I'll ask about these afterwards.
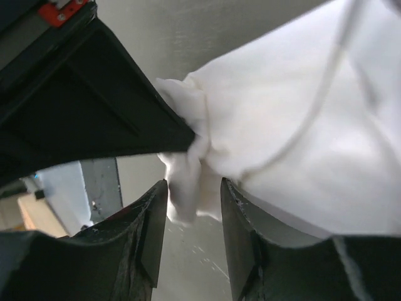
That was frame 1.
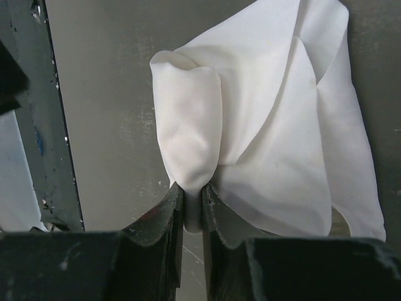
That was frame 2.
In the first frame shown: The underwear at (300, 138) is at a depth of 11.5 centimetres.
